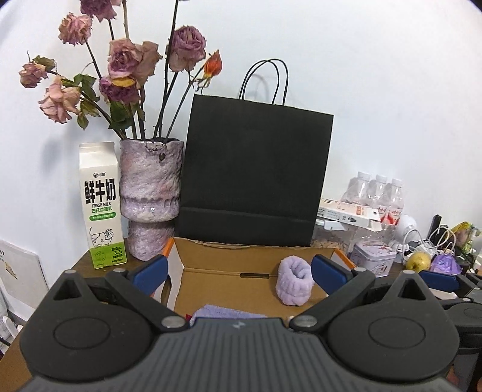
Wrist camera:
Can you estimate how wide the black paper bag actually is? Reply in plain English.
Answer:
About 25.0 cm.
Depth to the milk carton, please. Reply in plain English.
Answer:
32.7 cm or so.
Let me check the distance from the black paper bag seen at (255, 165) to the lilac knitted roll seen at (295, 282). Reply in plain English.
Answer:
About 20.7 cm.
